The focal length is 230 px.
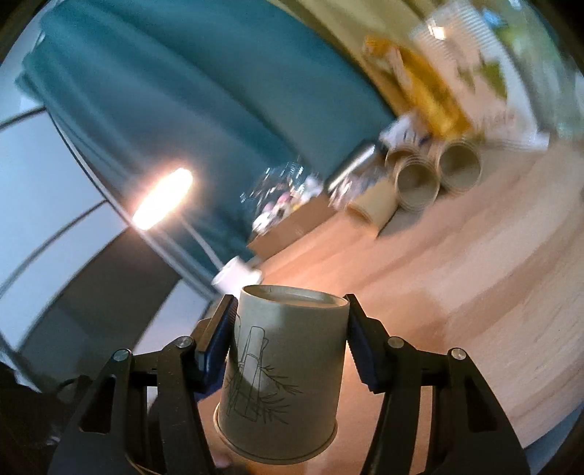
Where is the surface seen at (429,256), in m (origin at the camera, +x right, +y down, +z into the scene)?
(0.166, 0.020, 0.228)

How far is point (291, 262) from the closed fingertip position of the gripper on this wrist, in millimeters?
376

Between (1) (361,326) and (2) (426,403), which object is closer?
(1) (361,326)

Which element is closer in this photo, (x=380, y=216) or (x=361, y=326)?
(x=361, y=326)

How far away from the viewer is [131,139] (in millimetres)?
532

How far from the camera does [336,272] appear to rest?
0.354 m

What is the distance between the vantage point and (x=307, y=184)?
1.828 ft

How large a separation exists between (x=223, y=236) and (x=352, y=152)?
44.4 cm

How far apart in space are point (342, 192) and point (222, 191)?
36.2cm

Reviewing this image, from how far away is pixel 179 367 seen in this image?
0.062 metres

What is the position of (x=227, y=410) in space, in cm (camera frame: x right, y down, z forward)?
(-2.9, 8.2, 8.2)

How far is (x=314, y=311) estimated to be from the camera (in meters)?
0.085

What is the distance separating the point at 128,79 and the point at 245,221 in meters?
0.640

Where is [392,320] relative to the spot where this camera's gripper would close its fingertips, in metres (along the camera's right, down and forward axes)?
(0.109, 0.049, 0.079)

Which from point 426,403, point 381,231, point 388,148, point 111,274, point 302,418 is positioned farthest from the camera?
point 111,274

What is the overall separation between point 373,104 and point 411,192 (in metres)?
0.274

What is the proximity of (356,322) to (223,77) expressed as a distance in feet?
1.984

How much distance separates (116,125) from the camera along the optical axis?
0.504 m

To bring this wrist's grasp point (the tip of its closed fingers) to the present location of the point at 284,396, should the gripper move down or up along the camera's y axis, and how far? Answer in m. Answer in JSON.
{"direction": "down", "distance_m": 0.027}

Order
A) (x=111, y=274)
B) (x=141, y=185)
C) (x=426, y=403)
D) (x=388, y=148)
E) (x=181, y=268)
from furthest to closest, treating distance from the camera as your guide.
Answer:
(x=181, y=268)
(x=141, y=185)
(x=111, y=274)
(x=388, y=148)
(x=426, y=403)

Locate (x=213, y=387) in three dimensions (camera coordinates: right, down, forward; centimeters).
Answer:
(-2.9, 5.6, 6.9)

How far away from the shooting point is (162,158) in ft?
1.879

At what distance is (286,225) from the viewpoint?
55.4 centimetres

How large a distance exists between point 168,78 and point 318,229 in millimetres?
610

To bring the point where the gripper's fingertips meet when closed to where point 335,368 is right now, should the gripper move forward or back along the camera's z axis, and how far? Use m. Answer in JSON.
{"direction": "back", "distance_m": 0.043}

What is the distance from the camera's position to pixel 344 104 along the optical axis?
44.2 centimetres

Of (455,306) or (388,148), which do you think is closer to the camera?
(455,306)
